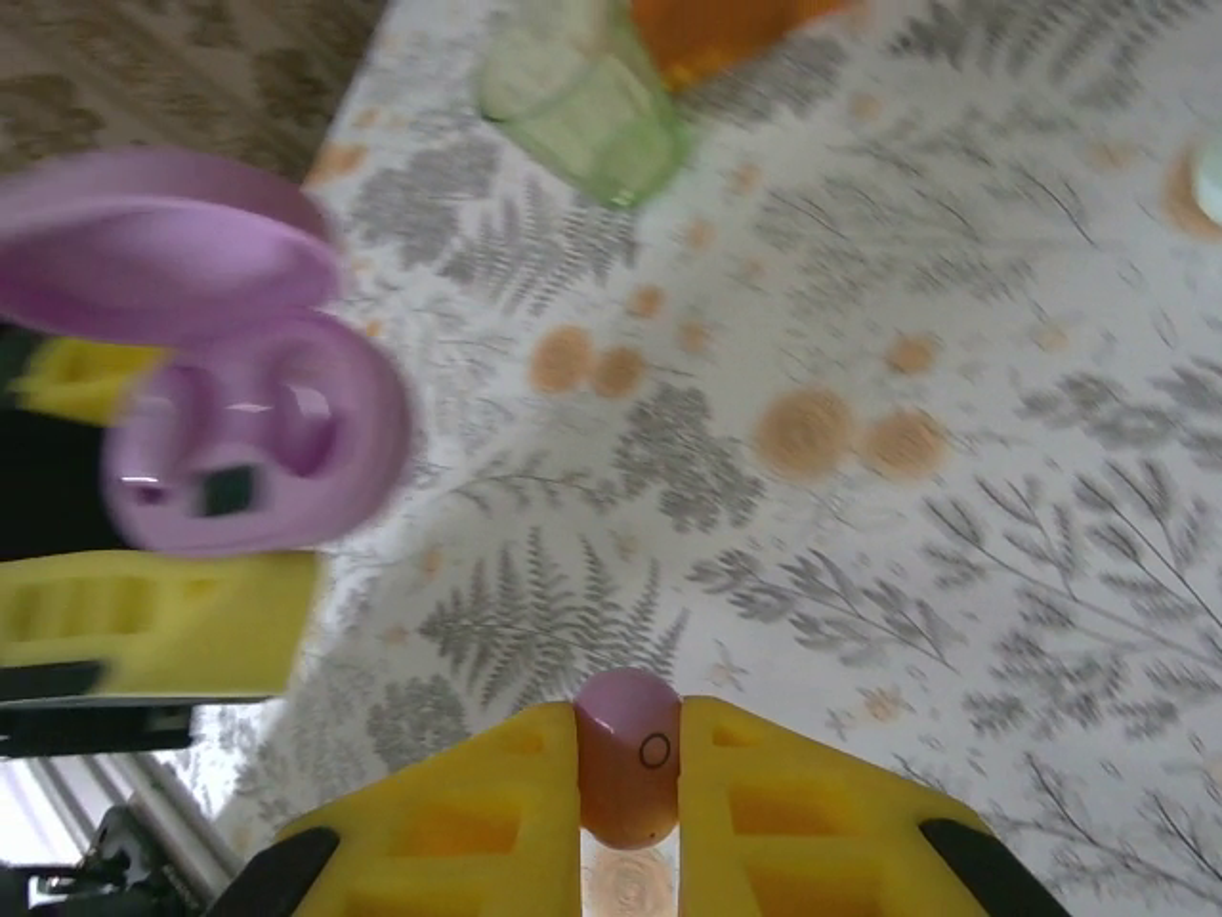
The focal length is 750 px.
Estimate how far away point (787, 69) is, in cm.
38.2
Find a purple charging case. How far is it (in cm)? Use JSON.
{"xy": [264, 440], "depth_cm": 11.9}
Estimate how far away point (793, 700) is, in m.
0.282
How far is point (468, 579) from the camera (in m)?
0.390
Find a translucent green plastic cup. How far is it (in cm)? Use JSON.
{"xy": [596, 134], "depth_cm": 35.3}
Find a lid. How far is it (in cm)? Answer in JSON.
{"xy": [134, 243], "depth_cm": 11.0}
